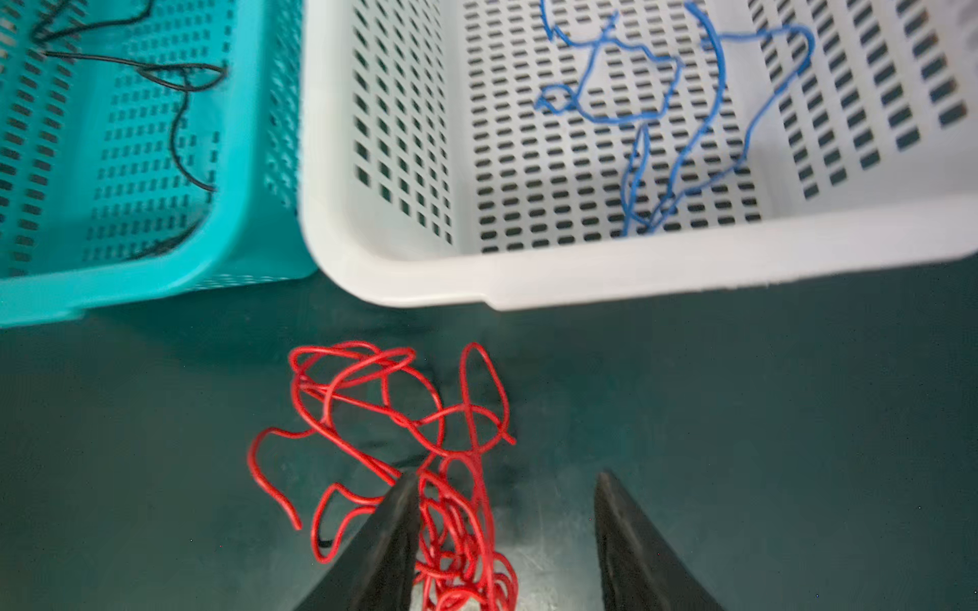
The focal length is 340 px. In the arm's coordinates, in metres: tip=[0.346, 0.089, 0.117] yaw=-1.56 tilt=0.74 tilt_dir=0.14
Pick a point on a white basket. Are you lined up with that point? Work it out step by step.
White basket: pixel (634, 275)
Spot straight below the gripper: (522, 441)
Error right in the image ≈ 0.041 m
Error up in the image ≈ 0.056 m
Image right, in the arm's axes = (cos(yaw), sin(yaw)) = (cos(-1.56), sin(-1.56)) = (0.011, -1.000)
Image up, in the arm's axes = (-sin(yaw), cos(yaw)) = (1.000, 0.011)
Move = error right · image right + error up · image up = 0.041 · (0.011, -1.000) + 0.056 · (1.000, 0.011) = (0.056, -0.040) m
Target = tip + move = (0.346, 0.089) + (0.056, -0.040) = (0.402, 0.049) m
Length of the move = √(0.056² + (-0.040)²) = 0.069 m
Lined up (within 0.02 m)? 0.069 ≥ 0.02, so no
